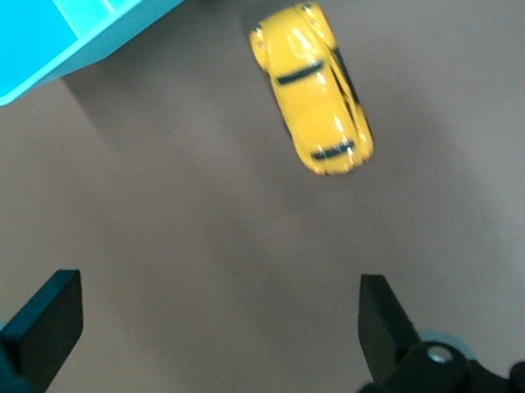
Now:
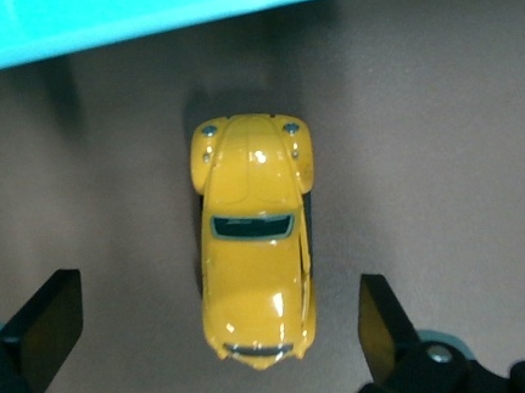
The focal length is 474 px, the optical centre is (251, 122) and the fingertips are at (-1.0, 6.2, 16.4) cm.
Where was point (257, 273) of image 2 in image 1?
[312, 100]
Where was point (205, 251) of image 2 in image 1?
[279, 100]
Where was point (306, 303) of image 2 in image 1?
[355, 114]
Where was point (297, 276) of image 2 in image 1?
[339, 95]
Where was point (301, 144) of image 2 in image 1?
[315, 14]
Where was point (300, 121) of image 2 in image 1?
[311, 1]
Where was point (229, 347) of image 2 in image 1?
[315, 156]
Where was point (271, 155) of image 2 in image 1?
[298, 27]
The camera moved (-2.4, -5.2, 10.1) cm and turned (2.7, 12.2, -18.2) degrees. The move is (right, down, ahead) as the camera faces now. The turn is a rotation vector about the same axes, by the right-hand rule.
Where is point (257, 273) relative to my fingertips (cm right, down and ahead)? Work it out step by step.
Same point in image 1: (312, 100)
Lens distortion: small
Without the rotation = (312, 100) rotated by (-2.7, -12.2, 18.2) degrees = (213, 126)
Disparity in y = 126 - 273 = -147 px
Pixels from centre = 126 - 122 = 4 px
Depth = (focal length * move down - pixels from centre * move ahead) / disparity = (474 * (-5.2) - 4 * 10.1) / (-147) = (-2464.8 - 40.4) / (-147) = -2505.2 / (-147) = 17.0 cm
Right of the camera = (x - centre x) * depth / focal length = (257 - 251) * 17.0 / 474 = 0.2 cm
Down from the camera = (y - centre y) * depth / focal length = (273 - 122) * 17.0 / 474 = 5.4 cm
Offset = (right, down, depth) - fingertips = (0.2, 5.4, 17.0) - (-1.0, 6.2, 16.4) = (1.2, -0.8, 0.6) cm
Would the fingertips close on that exact spot? maybe
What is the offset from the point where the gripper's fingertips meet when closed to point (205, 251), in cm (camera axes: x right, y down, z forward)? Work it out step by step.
Same point in image 1: (279, 100)
Lens distortion: small
Without the rotation = (279, 100) rotated by (-2.7, -12.2, 18.2) degrees = (181, 116)
Disparity in y = 116 - 251 = -135 px
Pixels from centre = 116 - 122 = -6 px
Depth = (focal length * move down - pixels from centre * move ahead) / disparity = (474 * (-5.2) - (-6) * 10.1) / (-135) = (-2464.8 - (-60.6)) / (-135) = -2404.2 / (-135) = 17.8 cm
Right of the camera = (x - centre x) * depth / focal length = (205 - 251) * 17.8 / 474 = -1.7 cm
Down from the camera = (y - centre y) * depth / focal length = (251 - 122) * 17.8 / 474 = 4.8 cm
Offset = (right, down, depth) - fingertips = (-1.7, 4.8, 17.8) - (-1.0, 6.2, 16.4) = (-0.7, -1.4, 1.4) cm
Would the fingertips close on that exact spot? maybe
